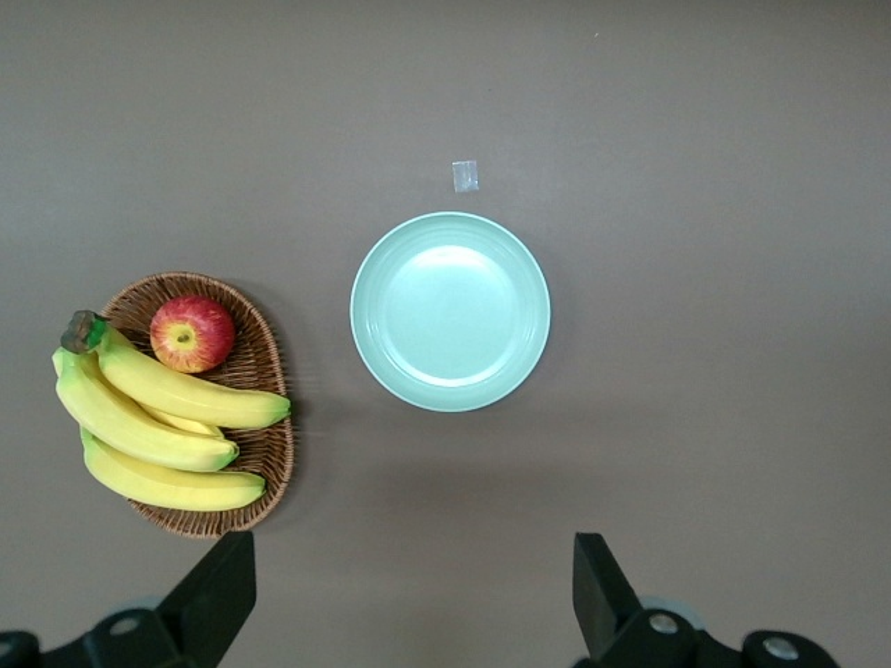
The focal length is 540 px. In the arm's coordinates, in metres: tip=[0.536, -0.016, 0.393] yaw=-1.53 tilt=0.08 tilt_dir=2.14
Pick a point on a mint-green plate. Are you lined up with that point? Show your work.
Mint-green plate: at (450, 311)
Where the gripper would land: (466, 351)
Offset right in the image ~ -0.016 m
Offset up in the image ~ 0.042 m
Image right, in the arm's axes = (cos(yaw), sin(yaw)) = (cos(-1.53), sin(-1.53)) = (0.041, -0.999)
Image up, in the arm's axes = (-sin(yaw), cos(yaw)) = (0.999, 0.041)
Move = offset right * image right + offset up * image up = -0.016 * (0.041, -0.999) + 0.042 * (0.999, 0.041) = (0.041, 0.018) m
Target = tip + move = (0.536, -0.016) + (0.041, 0.018) = (0.577, 0.002) m
Length of the move = sqrt(0.041**2 + 0.018**2) = 0.045 m
Lined up (within 0.02 m)? 0.045 >= 0.02, so no
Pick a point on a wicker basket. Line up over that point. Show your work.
Wicker basket: at (265, 376)
Where the gripper would land: (466, 351)
Offset right in the image ~ -0.210 m
Offset up in the image ~ -0.022 m
Image right, in the arm's axes = (cos(yaw), sin(yaw)) = (cos(-1.53), sin(-1.53)) = (0.041, -0.999)
Image up, in the arm's axes = (-sin(yaw), cos(yaw)) = (0.999, 0.041)
Move = offset right * image right + offset up * image up = -0.210 * (0.041, -0.999) + (-0.022) * (0.999, 0.041) = (-0.031, 0.209) m
Target = tip + move = (0.536, -0.016) + (-0.031, 0.209) = (0.505, 0.193) m
Length of the move = sqrt((-0.031)**2 + 0.209**2) = 0.211 m
Lined up before moving (within 0.02 m)? 0.211 >= 0.02, so no
